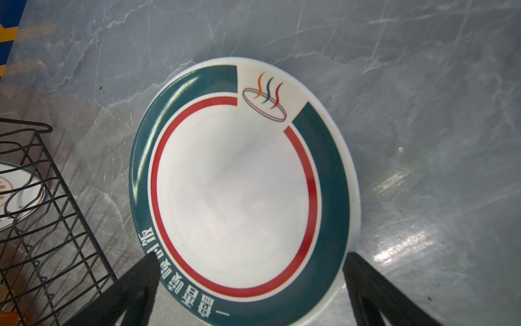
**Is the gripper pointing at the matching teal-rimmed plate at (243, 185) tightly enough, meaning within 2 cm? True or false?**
True

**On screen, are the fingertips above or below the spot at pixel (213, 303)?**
The fingertips appear above the spot at pixel (213, 303) in the 2D image.

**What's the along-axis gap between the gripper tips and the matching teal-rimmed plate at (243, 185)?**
About 6.0 cm along the axis.

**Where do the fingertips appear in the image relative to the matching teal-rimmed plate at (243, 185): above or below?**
The fingertips appear below the matching teal-rimmed plate at (243, 185) in the image.

